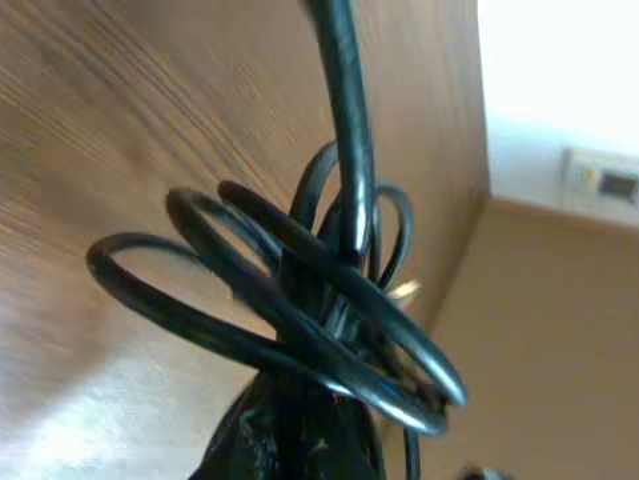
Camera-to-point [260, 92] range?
I'd say 11.0 inches.
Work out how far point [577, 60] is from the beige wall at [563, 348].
Best guess: 20.5 inches.
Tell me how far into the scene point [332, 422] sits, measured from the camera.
2.8 inches or so.
